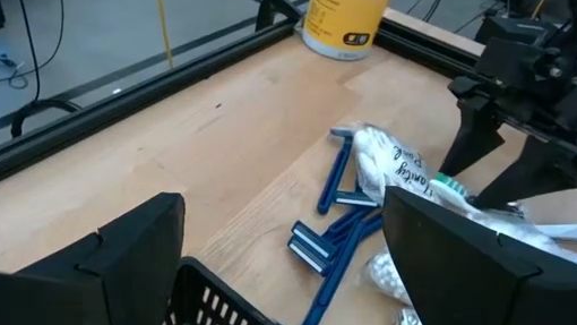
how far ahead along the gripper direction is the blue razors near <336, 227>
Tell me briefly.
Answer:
6.3 in or so.
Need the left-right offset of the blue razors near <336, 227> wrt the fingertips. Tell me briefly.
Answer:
It comes to 2.4 in right.
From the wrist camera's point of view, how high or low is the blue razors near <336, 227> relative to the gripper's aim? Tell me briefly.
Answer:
Just 4.7 in down.
